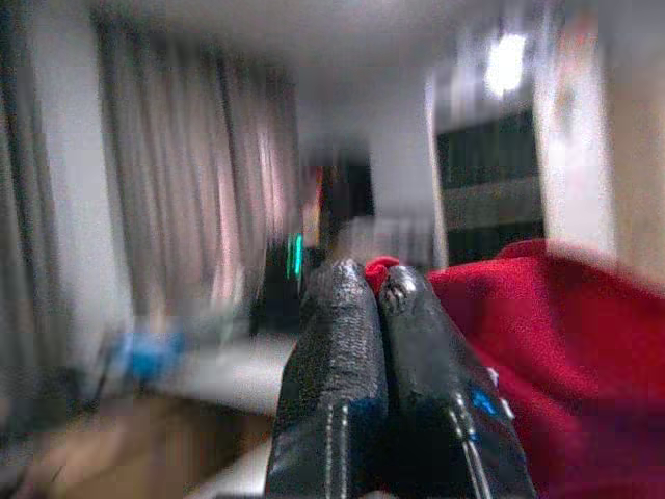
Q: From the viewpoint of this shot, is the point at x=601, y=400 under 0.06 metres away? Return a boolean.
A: false
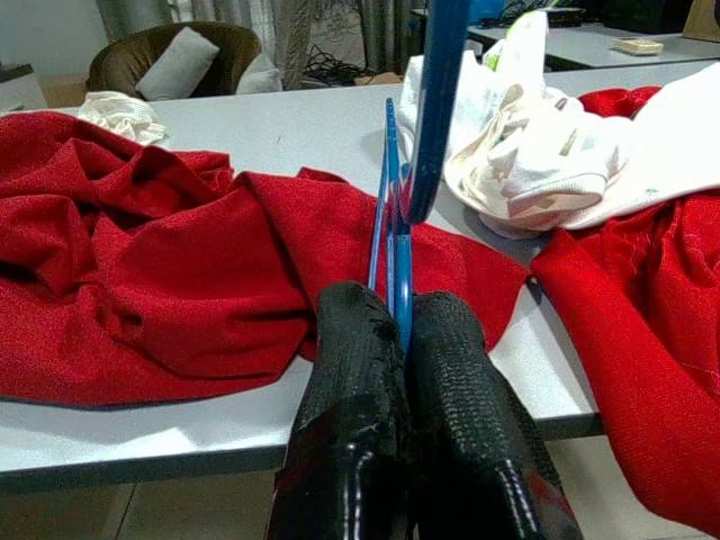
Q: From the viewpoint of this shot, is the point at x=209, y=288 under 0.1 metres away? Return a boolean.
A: false
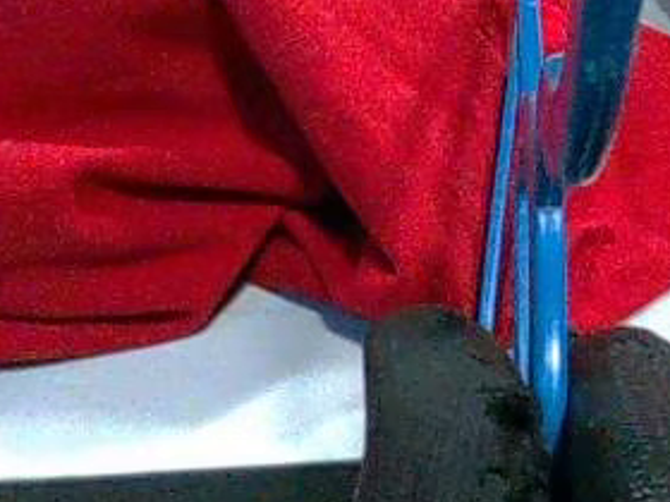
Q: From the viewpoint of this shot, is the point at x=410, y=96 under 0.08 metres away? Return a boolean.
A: false
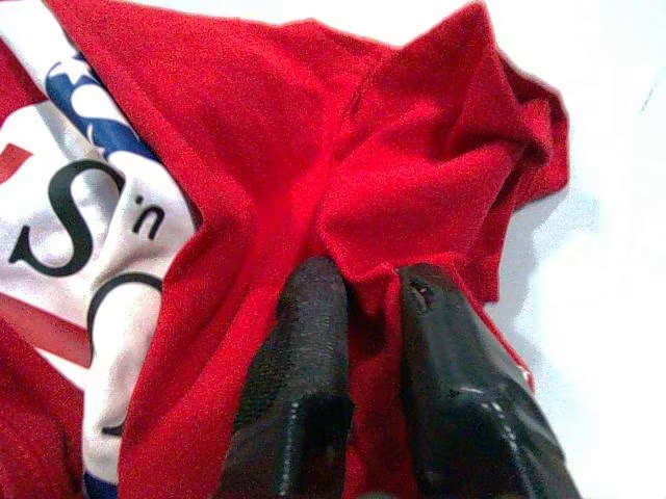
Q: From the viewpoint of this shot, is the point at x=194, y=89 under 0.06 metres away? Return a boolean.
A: false
